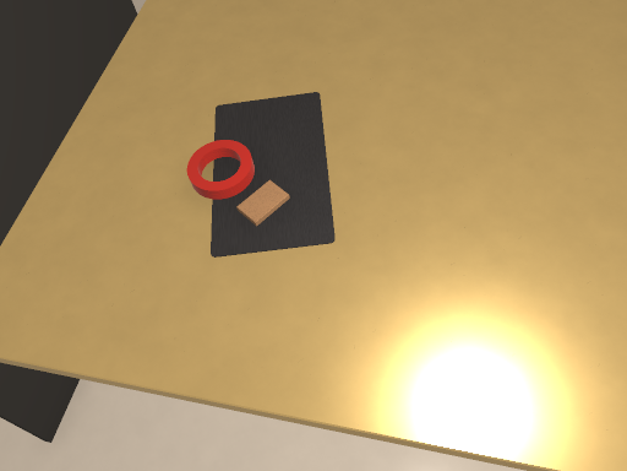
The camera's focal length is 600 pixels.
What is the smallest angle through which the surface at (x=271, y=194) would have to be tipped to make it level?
Around 0°
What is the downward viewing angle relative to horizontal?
Around 56°
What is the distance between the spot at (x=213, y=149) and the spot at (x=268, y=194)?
Around 143 mm
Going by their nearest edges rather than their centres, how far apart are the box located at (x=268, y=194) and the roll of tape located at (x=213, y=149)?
Around 26 mm
